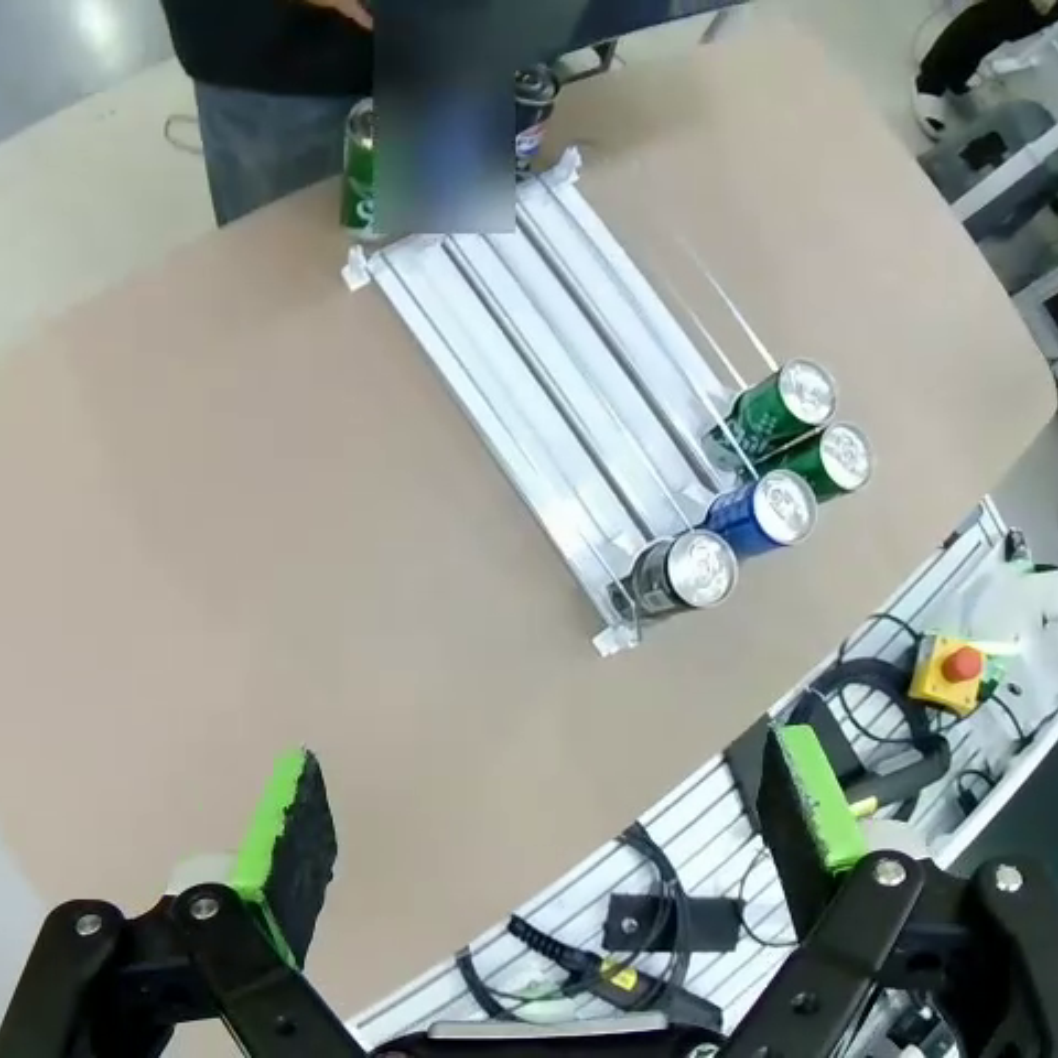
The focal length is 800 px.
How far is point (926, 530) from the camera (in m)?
0.721
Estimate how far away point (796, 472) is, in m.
0.572
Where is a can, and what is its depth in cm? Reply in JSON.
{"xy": [765, 516], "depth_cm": 52.1}
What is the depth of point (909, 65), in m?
2.236
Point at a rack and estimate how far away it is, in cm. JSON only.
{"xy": [565, 358], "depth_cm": 66.0}
